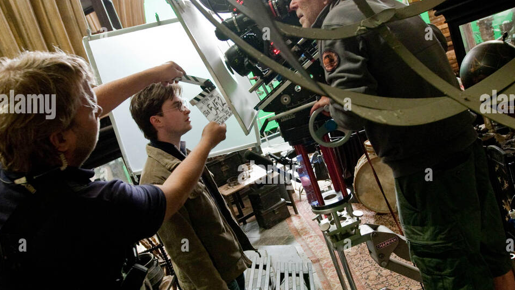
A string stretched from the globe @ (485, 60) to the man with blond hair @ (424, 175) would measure 1.61 meters.
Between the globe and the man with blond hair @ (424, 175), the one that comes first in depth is the man with blond hair.
